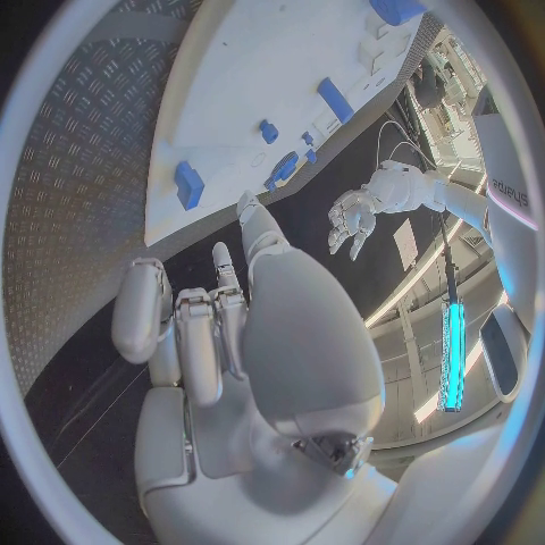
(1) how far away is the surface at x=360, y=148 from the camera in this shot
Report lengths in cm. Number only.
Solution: 66.1
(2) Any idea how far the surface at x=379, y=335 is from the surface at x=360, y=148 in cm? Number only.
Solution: 287.2
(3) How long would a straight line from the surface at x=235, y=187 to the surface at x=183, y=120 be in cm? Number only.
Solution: 16.4
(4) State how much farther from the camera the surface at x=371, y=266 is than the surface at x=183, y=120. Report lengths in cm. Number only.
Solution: 98.6
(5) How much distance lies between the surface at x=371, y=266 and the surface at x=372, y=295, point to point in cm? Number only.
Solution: 20.3
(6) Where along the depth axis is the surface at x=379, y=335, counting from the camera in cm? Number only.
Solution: 240.4
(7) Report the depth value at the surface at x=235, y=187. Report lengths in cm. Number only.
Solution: 22.1
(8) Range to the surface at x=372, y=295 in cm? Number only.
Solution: 108.2
